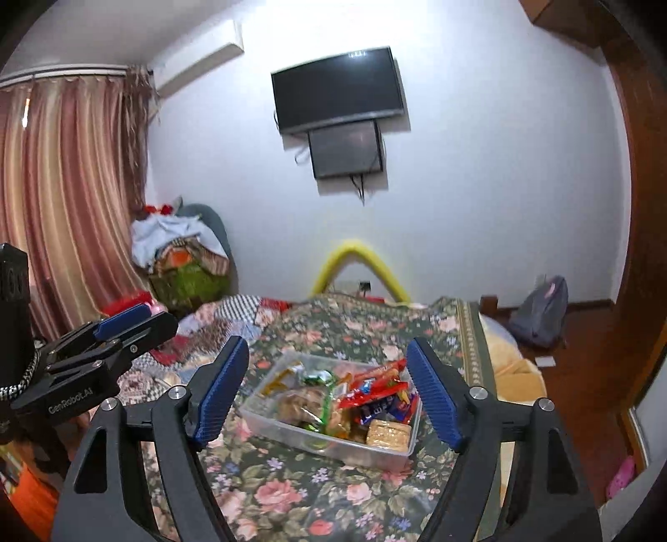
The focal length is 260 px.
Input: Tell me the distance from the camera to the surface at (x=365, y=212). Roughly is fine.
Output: approximately 1.4 metres
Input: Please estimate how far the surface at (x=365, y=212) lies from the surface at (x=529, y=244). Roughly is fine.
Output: approximately 1.1 metres
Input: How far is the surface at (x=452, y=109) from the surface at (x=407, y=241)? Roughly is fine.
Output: approximately 0.8 metres
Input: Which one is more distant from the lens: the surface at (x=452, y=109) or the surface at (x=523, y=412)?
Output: the surface at (x=452, y=109)
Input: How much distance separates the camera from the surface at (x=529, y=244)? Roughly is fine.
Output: approximately 1.2 metres
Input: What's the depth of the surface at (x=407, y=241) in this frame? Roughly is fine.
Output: approximately 1.4 metres
